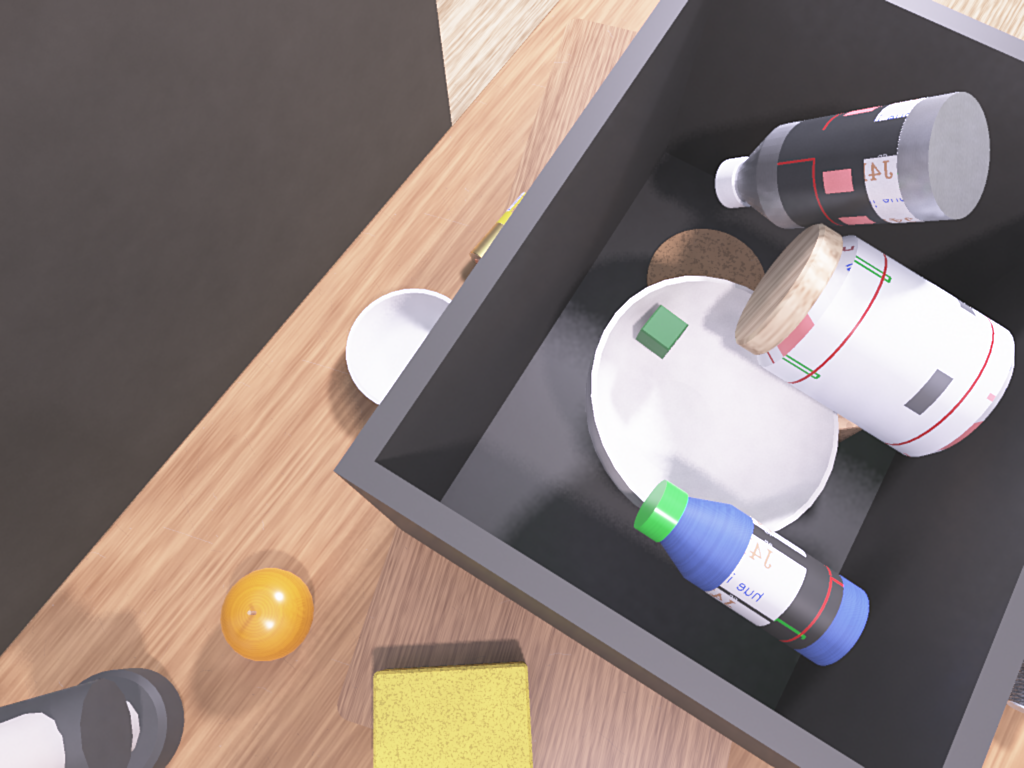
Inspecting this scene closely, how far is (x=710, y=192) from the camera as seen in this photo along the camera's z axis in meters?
0.644

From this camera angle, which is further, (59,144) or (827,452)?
(59,144)

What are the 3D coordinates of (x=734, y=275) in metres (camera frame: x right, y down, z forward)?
(0.180, -0.088, 0.616)

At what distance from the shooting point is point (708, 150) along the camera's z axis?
0.625m

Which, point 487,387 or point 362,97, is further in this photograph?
point 362,97

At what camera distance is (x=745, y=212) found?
0.638 metres

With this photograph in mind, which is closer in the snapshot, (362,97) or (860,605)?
(860,605)

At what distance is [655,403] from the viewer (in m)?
0.505

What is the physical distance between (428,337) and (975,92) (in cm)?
35.9

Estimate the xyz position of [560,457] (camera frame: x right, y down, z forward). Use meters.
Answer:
(0.037, 0.055, 0.575)

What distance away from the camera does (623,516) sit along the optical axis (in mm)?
561

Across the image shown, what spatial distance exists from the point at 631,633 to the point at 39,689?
0.442 metres

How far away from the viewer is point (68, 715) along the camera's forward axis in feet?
1.364

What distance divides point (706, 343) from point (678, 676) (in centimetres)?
24.8

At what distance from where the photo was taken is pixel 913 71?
1.518 feet

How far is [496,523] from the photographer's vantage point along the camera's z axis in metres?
0.560

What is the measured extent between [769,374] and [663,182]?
0.733 feet

